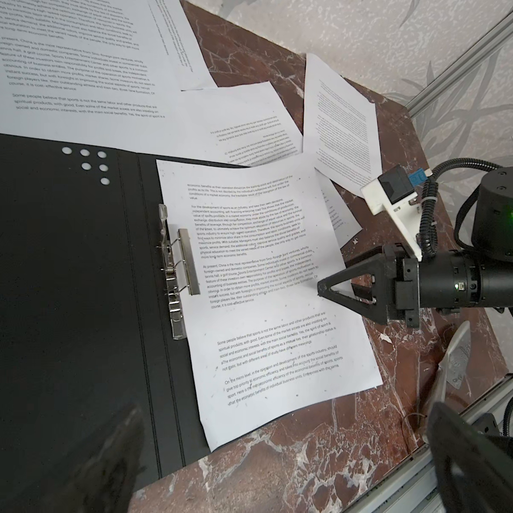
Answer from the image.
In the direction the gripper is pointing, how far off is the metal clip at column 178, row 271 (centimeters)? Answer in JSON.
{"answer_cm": 20.4}
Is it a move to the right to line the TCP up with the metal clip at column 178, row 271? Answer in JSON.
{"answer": false}
